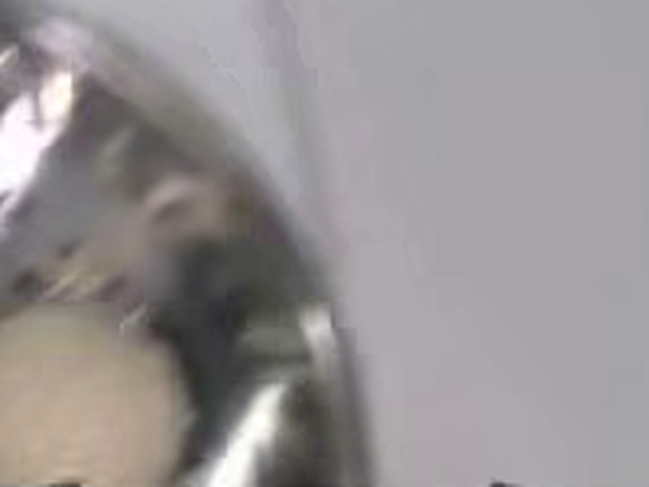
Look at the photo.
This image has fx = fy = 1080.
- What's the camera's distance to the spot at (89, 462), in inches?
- I'd estimate 13 in.
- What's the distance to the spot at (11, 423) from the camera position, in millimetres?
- 323 mm from the camera.
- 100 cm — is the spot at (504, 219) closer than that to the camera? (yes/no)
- yes
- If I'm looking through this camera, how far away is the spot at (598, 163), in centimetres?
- Its depth is about 52 cm.
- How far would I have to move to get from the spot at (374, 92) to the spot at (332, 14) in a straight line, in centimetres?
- About 6 cm, straight-line.
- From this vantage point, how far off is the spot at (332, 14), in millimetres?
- It's about 729 mm away.
